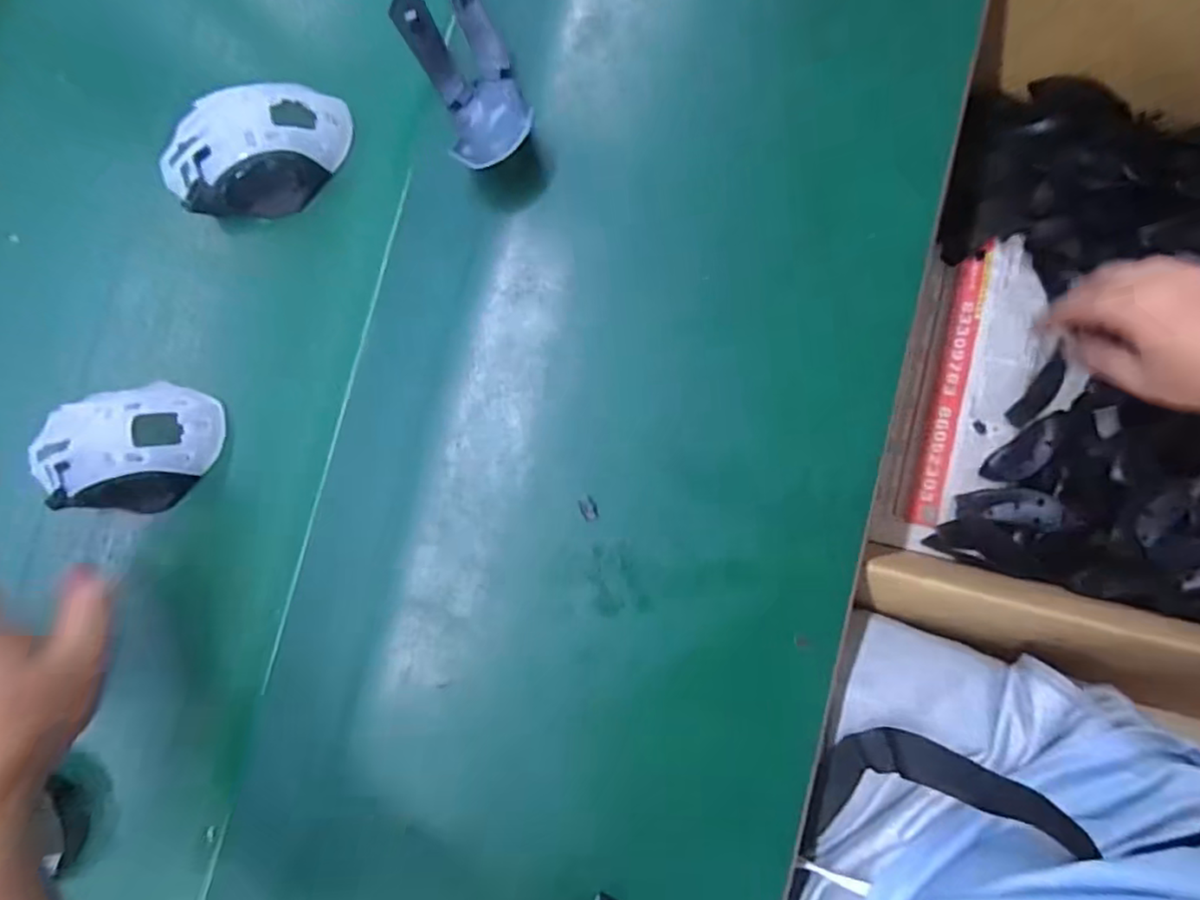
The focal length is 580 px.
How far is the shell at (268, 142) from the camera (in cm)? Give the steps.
Opposite edges: (161, 153), (349, 153)
Physical span ≈ 11.5 cm
Apparent span = 349 − 161 = 188 px
Depth = focal length × physical span / apparent span = 580 × 11.5 / 188 = 35.5 cm
